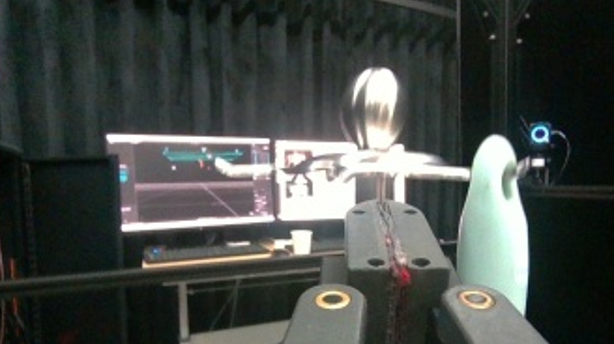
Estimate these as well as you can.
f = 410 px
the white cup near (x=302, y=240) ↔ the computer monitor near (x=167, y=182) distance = 55.6cm
